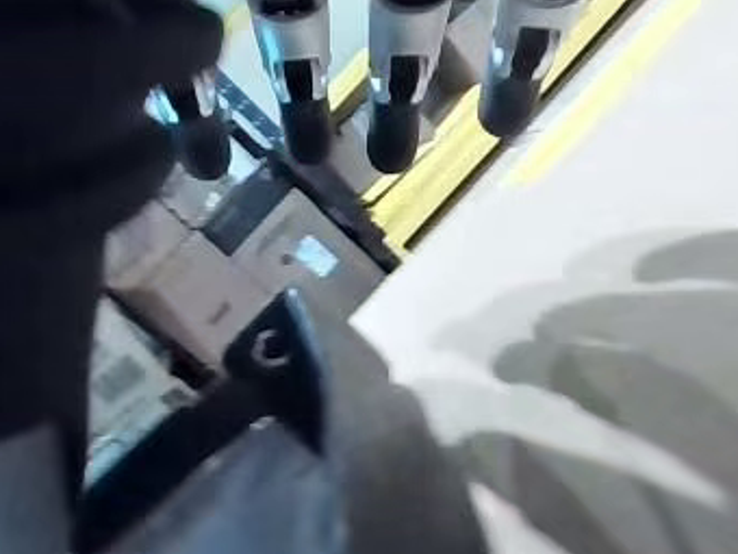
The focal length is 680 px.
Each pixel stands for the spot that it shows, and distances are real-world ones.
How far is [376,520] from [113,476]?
66 millimetres

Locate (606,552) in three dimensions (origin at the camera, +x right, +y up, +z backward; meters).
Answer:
(0.033, -0.038, -0.099)

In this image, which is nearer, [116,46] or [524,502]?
[116,46]

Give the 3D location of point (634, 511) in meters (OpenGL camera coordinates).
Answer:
(0.038, -0.034, -0.102)

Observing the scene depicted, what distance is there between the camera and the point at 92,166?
5.6cm

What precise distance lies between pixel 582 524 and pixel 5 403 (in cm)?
8.4

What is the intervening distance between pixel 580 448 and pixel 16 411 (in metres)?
0.093

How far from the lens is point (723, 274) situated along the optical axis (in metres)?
0.132

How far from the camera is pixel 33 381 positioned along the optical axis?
0.060 m

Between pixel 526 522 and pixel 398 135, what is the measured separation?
0.086 metres

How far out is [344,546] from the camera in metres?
0.109

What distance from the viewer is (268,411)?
147 millimetres

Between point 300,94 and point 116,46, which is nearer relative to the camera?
point 116,46

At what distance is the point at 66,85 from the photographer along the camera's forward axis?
0.167 ft

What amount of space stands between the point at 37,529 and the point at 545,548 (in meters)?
0.074

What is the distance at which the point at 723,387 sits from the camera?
11.0 centimetres

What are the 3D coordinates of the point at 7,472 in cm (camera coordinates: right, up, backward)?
(-3.3, -1.8, -6.1)

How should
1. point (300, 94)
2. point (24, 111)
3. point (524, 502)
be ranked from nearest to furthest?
1. point (24, 111)
2. point (524, 502)
3. point (300, 94)

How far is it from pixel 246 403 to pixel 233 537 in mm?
30

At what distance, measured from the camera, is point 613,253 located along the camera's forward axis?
0.571 ft

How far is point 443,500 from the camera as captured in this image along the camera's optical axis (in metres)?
0.124

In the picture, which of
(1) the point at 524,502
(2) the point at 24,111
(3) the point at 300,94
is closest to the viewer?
(2) the point at 24,111
